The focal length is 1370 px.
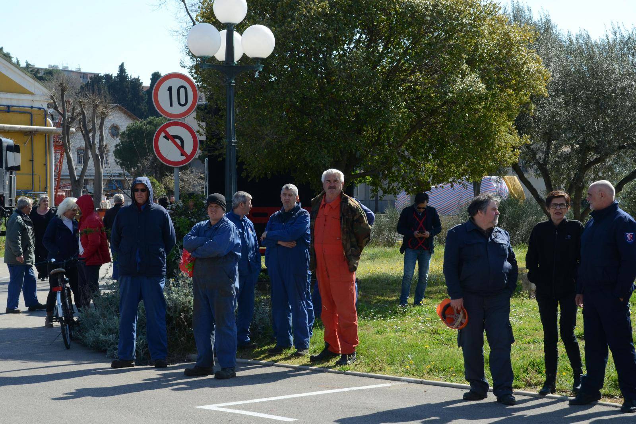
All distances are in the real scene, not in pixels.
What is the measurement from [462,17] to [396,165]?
367 centimetres

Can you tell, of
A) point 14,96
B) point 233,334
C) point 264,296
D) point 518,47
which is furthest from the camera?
point 14,96

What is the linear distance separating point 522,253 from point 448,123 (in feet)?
52.1

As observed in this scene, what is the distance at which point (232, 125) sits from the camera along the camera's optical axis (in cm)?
1808

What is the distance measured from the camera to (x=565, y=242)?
40.9 ft

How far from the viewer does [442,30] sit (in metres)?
25.9

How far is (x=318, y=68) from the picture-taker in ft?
81.2

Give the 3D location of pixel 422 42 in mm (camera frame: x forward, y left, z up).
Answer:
(25616, -1963, 3169)

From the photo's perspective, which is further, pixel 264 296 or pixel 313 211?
pixel 264 296

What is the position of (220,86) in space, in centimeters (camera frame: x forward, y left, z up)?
(2662, 190, 243)

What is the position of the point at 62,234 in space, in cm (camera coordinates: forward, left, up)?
(1997, 374, -32)

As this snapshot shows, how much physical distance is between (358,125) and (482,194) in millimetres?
13044

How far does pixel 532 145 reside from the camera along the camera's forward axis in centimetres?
3951

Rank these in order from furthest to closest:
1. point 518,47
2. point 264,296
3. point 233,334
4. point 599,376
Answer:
point 518,47
point 264,296
point 233,334
point 599,376

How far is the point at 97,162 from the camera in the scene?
2818 inches

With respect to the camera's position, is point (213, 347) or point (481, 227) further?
point (213, 347)

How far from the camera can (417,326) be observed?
19.0m

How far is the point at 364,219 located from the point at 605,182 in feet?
12.5

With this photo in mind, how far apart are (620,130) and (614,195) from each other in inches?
942

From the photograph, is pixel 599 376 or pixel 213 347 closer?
pixel 599 376

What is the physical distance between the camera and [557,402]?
12031mm

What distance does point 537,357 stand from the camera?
14716 mm

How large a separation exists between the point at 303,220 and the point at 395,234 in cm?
3578
